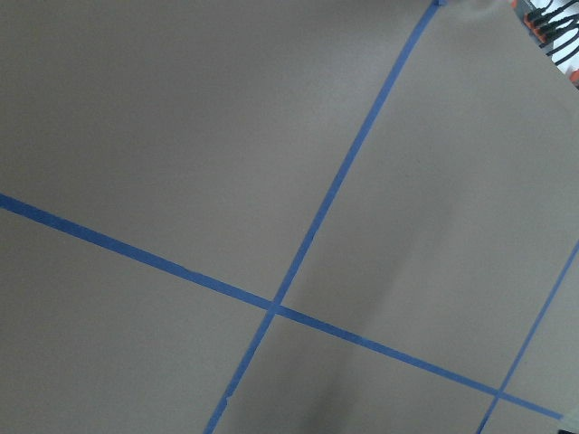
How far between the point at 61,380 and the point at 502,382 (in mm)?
554

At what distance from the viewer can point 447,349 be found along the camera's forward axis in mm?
532

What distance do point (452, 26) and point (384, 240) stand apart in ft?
0.769

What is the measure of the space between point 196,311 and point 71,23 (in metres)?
0.254

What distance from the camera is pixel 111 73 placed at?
1.059 ft

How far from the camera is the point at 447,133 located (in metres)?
0.462

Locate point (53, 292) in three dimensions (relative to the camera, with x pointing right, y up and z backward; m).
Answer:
(-0.190, -0.059, -0.338)

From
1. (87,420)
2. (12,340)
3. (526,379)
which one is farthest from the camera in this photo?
(526,379)

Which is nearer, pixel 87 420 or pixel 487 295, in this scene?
pixel 87 420

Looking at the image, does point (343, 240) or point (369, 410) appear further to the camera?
point (369, 410)

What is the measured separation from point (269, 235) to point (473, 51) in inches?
11.71

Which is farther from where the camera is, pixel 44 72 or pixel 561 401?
pixel 561 401

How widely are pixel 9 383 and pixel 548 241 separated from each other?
62.9 centimetres

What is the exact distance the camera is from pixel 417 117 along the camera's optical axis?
0.442 m

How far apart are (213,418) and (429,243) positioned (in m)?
0.298

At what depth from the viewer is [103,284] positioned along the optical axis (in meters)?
0.352

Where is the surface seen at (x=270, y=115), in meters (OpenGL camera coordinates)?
(-0.017, 0.094, -0.379)

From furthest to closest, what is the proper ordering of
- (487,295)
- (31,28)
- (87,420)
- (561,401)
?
(561,401), (487,295), (87,420), (31,28)

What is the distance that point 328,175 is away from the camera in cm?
41.5

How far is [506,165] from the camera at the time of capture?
0.507m

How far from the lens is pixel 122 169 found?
339 millimetres

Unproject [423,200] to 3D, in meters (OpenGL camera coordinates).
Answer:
(0.149, 0.021, -0.468)

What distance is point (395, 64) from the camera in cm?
41.9
